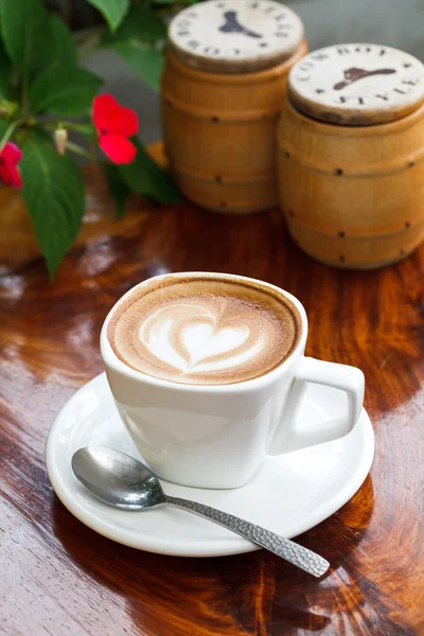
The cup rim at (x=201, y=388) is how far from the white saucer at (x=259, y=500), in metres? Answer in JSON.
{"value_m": 0.071}
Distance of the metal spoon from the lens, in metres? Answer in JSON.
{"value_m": 0.561}
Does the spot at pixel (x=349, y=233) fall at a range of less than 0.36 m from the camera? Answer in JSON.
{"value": false}
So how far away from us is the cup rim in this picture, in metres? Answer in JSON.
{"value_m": 0.522}
